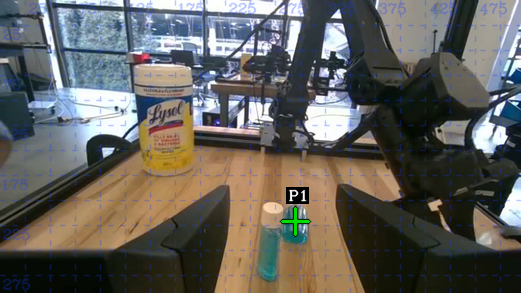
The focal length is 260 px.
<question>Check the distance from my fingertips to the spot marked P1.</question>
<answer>Roughly 11.4 inches.</answer>
